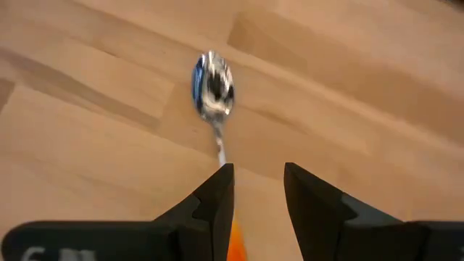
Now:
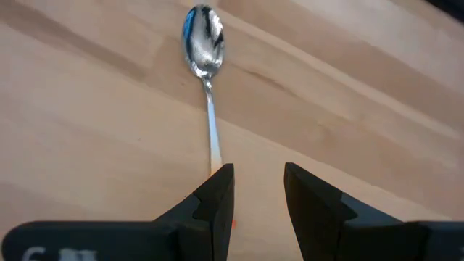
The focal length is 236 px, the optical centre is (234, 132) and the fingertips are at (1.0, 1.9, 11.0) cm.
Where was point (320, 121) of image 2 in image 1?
[335, 158]
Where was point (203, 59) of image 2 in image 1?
[213, 108]
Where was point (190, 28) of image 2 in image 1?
[200, 82]
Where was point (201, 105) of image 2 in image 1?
[212, 152]
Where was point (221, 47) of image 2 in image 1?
[230, 95]
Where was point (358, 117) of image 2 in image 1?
[377, 150]
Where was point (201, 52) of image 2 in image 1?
[211, 100]
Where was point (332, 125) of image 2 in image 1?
[349, 162]
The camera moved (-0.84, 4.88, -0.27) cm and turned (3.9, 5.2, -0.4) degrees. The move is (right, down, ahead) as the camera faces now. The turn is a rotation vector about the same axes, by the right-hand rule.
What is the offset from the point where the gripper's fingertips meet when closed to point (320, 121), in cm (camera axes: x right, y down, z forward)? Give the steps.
Same point in image 1: (335, 158)
Lens distortion: small
Corrected for the turn = (335, 158) rotated by (-3.9, -5.2, 0.4) degrees = (311, 174)
Disparity in y = 174 - 121 = 53 px
Pixels from centre = 174 - 132 = 42 px
Depth = (focal length * move down - pixels from centre * move ahead) / disparity = (236 * 4.88 - 42 * (-0.27)) / 53 = (1151.68 - (-11.34)) / 53 = 1163.02 / 53 = 21.9 cm
Right of the camera = (x - centre x) * depth / focal length = (320 - 234) * 21.9 / 236 = 8.0 cm
Down from the camera = (y - centre y) * depth / focal length = (121 - 132) * 21.9 / 236 = -1.0 cm
Offset = (right, down, depth) - fingertips = (8.0, -1.0, 21.9) - (1.0, 1.9, 11.0) = (7.0, -2.9, 10.9) cm
Between the fingers? no
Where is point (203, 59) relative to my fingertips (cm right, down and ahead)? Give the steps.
Same point in image 1: (213, 108)
Lens distortion: small
Corrected for the turn = (213, 108) rotated by (-3.9, -5.2, 0.4) degrees = (191, 124)
Disparity in y = 124 - 59 = 65 px
Pixels from centre = 124 - 132 = -8 px
Depth = (focal length * move down - pixels from centre * move ahead) / disparity = (236 * 4.88 - (-8) * (-0.27)) / 65 = (1151.68 - 2.16) / 65 = 1149.52 / 65 = 17.7 cm
Right of the camera = (x - centre x) * depth / focal length = (203 - 234) * 17.7 / 236 = -2.3 cm
Down from the camera = (y - centre y) * depth / focal length = (59 - 132) * 17.7 / 236 = -5.5 cm
Offset = (right, down, depth) - fingertips = (-2.3, -5.5, 17.7) - (1.0, 1.9, 11.0) = (-3.3, -7.4, 6.7) cm
Between the fingers? no
